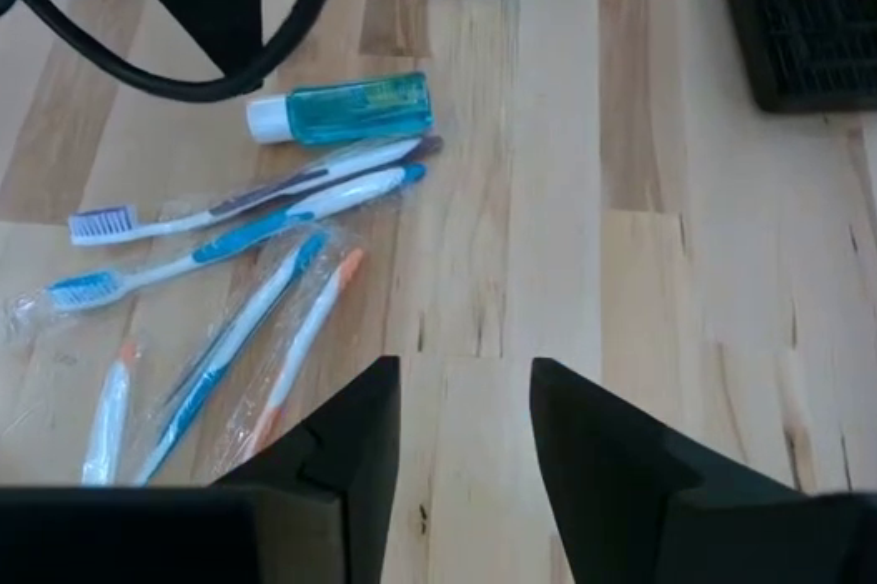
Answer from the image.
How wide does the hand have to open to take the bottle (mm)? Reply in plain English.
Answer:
I'd put it at 29 mm.
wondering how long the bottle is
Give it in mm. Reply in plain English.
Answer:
My estimate is 91 mm.
